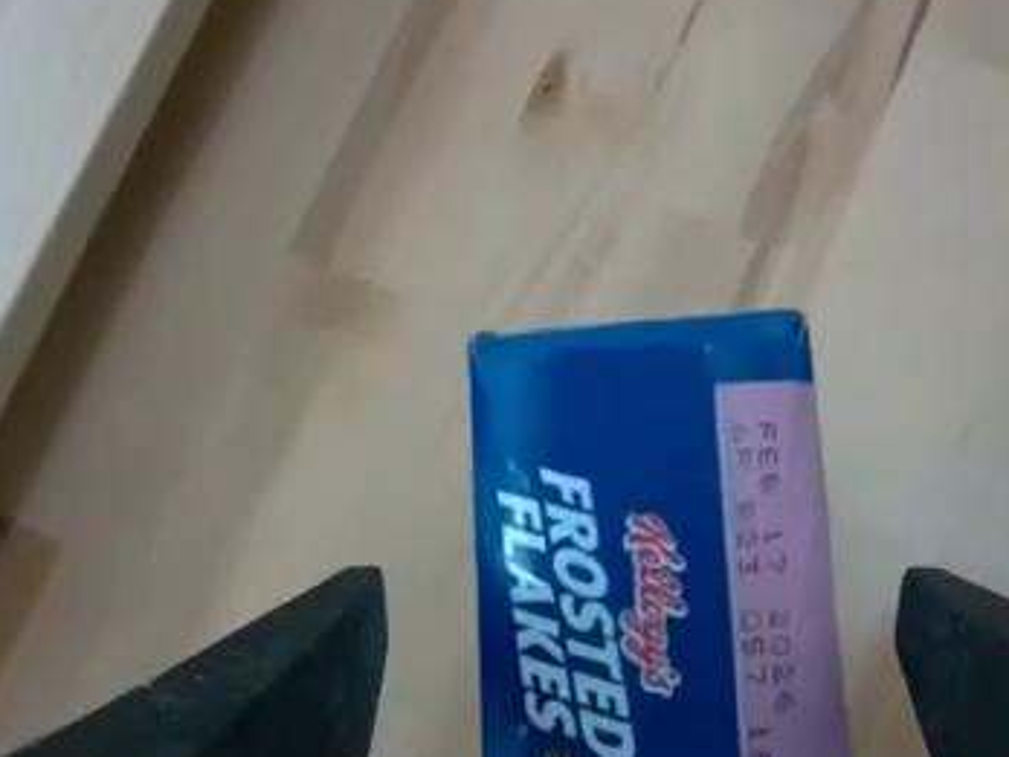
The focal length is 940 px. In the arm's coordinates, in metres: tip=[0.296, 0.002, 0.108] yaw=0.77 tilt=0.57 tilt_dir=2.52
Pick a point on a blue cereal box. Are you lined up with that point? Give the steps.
Blue cereal box: pixel (662, 714)
Going straight down, the gripper lands at: (645, 607)
Gap right in the picture ≈ 0.002 m
Gap up in the picture ≈ -0.012 m
Picture right, in the arm's axes = (cos(yaw), sin(yaw)) = (cos(0.77), sin(0.77)) = (0.718, 0.696)
Picture up, in the arm's axes = (-sin(yaw), cos(yaw)) = (-0.696, 0.718)
Move = gap right × picture right + gap up × picture up = 0.002 × (0.718, 0.696) + (-0.012) × (-0.696, 0.718) = (0.010, -0.007) m
New position = tip + move = (0.296, 0.002) + (0.010, -0.007) = (0.306, -0.005) m
Length of the move = √(0.010² + (-0.007)²) = 0.012 m
Lined up (within 0.02 m)? 0.012 < 0.02, so yes
